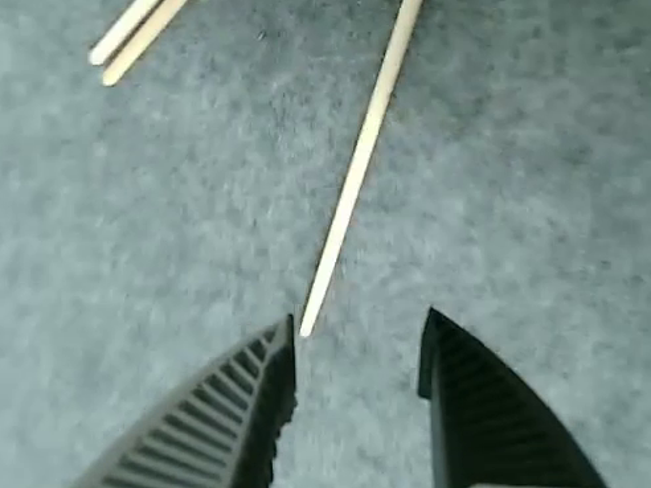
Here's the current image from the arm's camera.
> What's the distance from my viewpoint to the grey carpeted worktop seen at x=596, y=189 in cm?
19.7 centimeters
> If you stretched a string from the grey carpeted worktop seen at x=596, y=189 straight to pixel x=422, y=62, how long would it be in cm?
7.1 centimeters
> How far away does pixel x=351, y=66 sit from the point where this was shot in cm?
20.7 centimeters
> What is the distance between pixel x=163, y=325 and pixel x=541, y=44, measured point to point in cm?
17.6 centimeters
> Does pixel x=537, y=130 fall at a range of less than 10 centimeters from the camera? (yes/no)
no
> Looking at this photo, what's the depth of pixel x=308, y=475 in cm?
25.8 centimeters
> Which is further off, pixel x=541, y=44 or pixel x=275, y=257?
pixel x=275, y=257
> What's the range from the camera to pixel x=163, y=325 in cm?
24.8 centimeters
